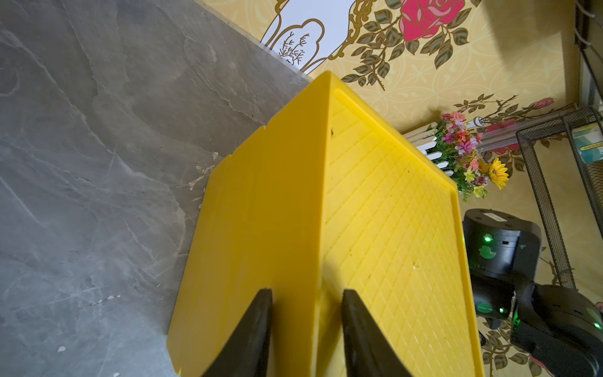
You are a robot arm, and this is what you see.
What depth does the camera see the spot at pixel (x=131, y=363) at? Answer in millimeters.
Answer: 201 mm
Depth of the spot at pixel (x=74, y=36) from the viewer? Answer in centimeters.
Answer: 22.2 cm
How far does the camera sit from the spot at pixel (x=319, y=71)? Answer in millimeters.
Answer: 468 mm
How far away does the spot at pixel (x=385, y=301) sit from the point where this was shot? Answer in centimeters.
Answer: 11.7 cm
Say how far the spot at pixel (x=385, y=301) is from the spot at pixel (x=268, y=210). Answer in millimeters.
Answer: 81 mm
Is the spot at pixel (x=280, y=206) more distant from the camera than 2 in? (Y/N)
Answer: Y
